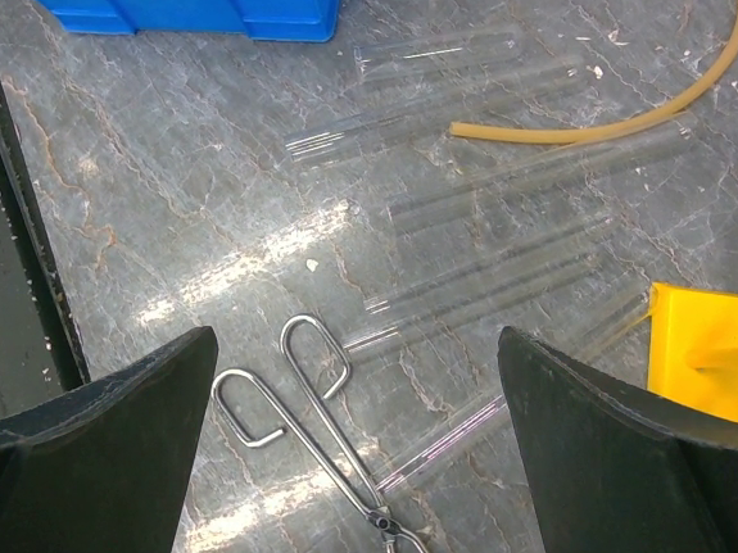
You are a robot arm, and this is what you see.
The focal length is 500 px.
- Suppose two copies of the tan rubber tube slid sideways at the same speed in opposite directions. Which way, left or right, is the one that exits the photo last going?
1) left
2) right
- 1)
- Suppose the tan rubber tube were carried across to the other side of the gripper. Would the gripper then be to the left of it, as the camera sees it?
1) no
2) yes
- 1)
